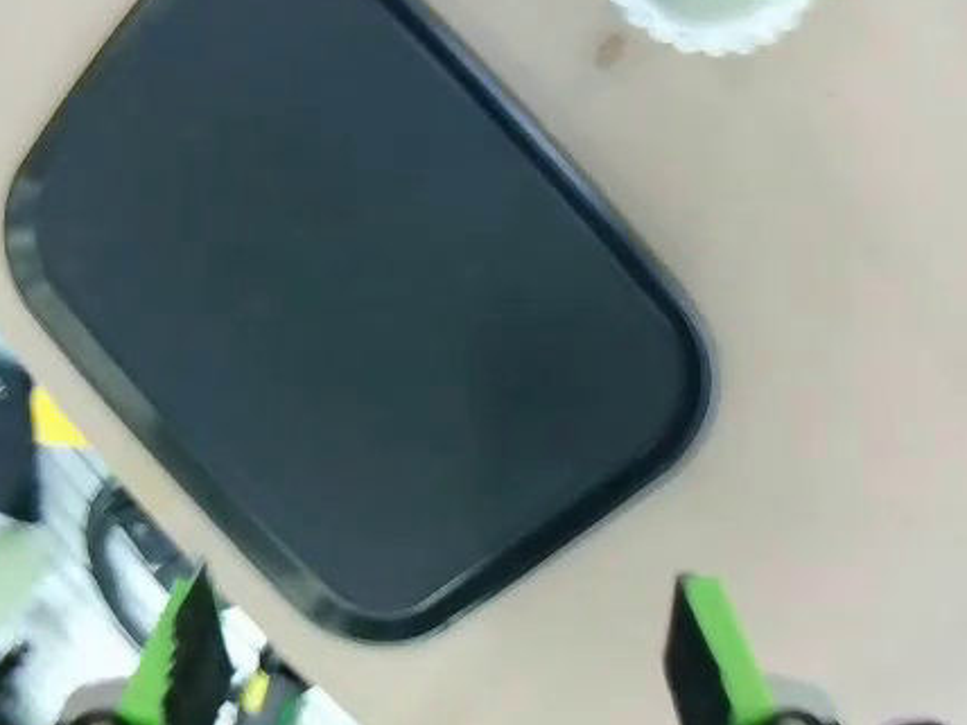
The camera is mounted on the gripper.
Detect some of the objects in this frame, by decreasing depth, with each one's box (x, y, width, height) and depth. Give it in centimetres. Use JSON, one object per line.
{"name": "yellow plastic object", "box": [239, 671, 30, 45], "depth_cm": 62.7}
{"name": "yellow plastic object", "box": [29, 386, 59, 63], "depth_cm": 62.5}

